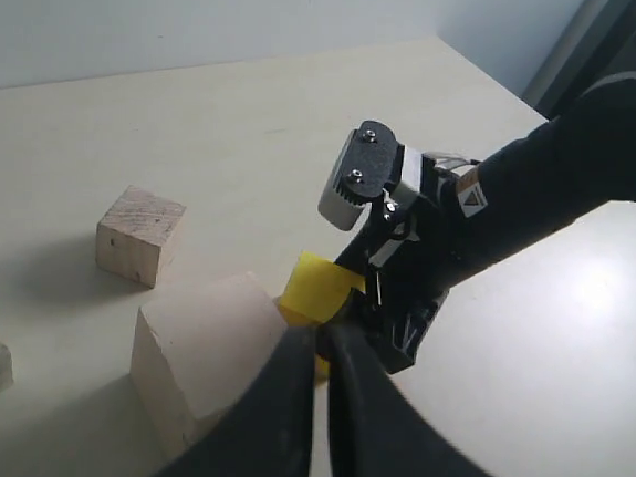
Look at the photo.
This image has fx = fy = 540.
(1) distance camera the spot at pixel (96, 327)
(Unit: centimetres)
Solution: The depth is 40.0 cm.
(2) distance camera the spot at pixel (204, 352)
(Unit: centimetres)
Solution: The depth is 32.1 cm.
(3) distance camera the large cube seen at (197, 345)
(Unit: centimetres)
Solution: The depth is 32.2 cm.
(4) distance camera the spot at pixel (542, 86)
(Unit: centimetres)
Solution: The depth is 139.2 cm.
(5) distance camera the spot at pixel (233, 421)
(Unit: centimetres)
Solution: The depth is 8.0 cm.
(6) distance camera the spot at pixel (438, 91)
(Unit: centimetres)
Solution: The depth is 84.5 cm.
